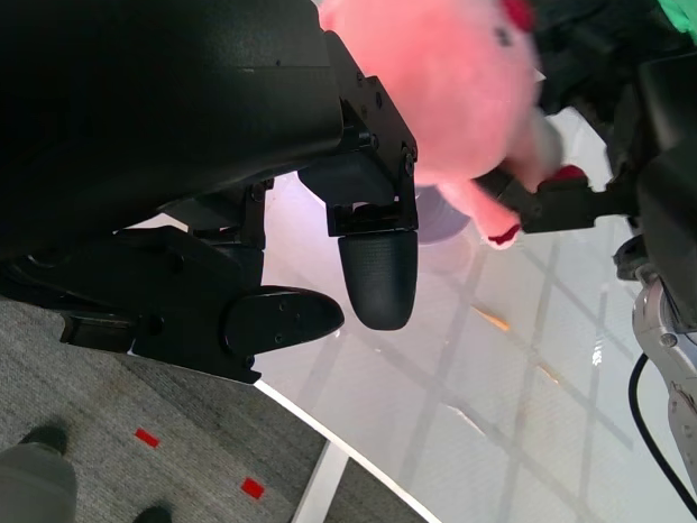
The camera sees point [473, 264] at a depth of 386 millimeters.
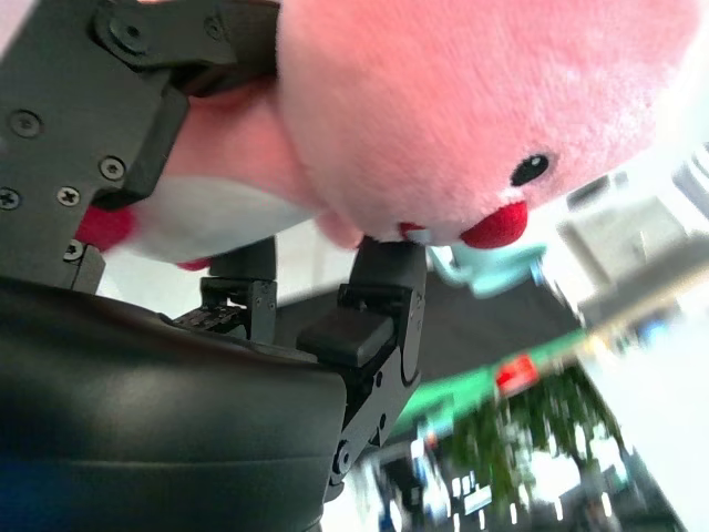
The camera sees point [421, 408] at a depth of 999 millimeters.
